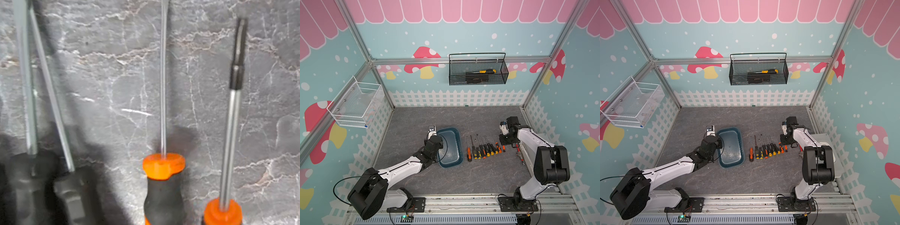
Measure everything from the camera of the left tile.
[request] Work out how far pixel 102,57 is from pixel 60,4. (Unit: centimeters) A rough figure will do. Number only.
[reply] 3
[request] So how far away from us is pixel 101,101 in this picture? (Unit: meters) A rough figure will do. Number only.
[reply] 0.15
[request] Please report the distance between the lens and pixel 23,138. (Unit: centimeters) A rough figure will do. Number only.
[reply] 16
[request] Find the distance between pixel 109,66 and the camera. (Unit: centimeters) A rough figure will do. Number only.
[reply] 15
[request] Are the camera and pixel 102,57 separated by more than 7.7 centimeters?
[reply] yes
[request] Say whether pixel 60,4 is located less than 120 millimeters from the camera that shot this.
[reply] no
